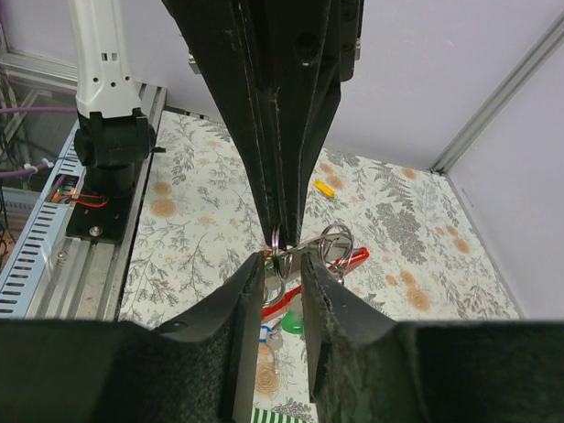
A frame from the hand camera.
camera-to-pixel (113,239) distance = 48 centimetres
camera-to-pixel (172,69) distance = 73 centimetres
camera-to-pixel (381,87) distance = 79 centimetres
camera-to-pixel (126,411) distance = 3 centimetres
